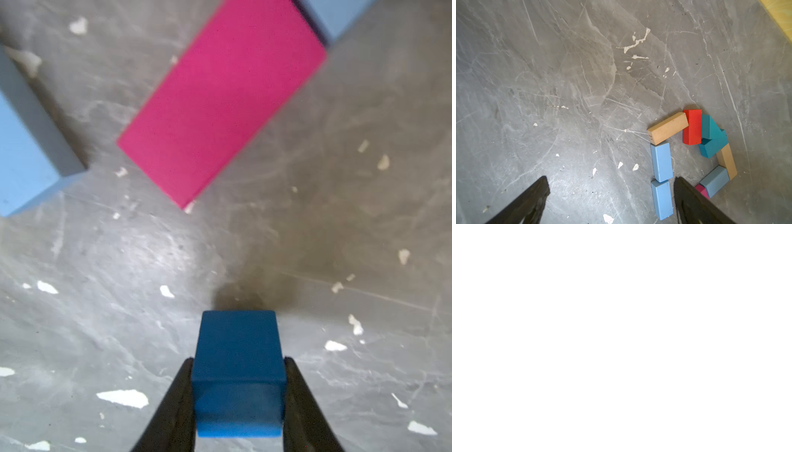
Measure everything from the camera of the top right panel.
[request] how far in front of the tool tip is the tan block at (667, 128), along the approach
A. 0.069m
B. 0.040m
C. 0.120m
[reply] C
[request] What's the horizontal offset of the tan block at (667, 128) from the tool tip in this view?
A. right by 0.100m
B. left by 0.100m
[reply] A
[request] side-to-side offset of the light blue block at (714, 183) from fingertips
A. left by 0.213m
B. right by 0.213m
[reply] B
